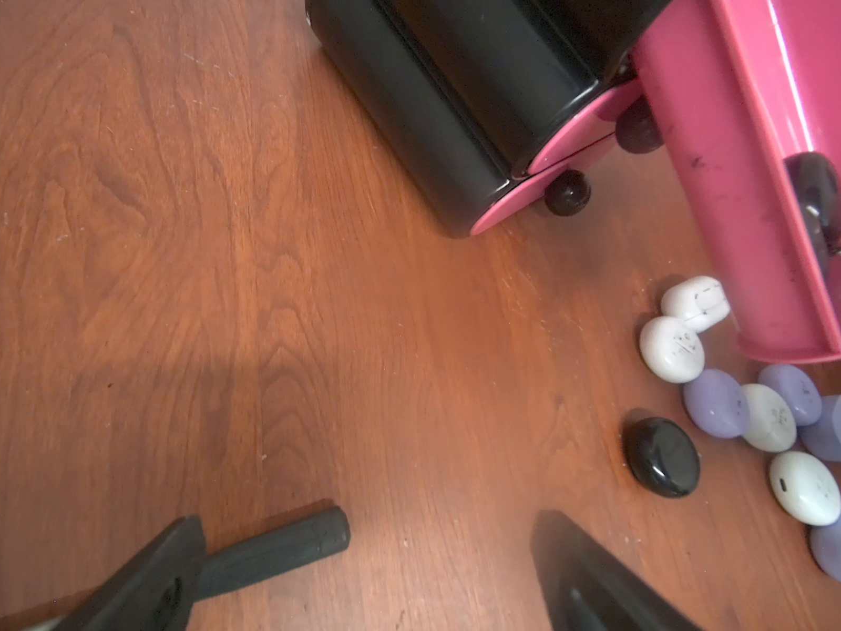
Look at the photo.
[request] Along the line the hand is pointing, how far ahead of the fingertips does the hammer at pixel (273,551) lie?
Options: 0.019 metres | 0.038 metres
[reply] 0.038 metres
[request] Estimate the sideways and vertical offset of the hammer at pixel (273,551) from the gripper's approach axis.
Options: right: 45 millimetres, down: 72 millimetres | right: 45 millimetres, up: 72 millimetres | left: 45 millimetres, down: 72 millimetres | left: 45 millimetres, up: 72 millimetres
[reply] left: 45 millimetres, down: 72 millimetres
